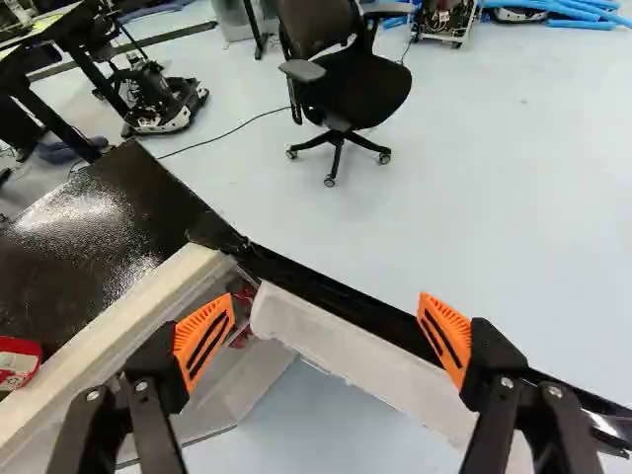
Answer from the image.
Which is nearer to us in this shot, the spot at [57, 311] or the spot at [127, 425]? The spot at [127, 425].
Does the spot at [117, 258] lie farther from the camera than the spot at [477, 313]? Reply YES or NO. NO.
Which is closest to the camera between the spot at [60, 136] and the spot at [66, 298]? The spot at [66, 298].
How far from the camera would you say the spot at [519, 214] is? 1.197 meters.
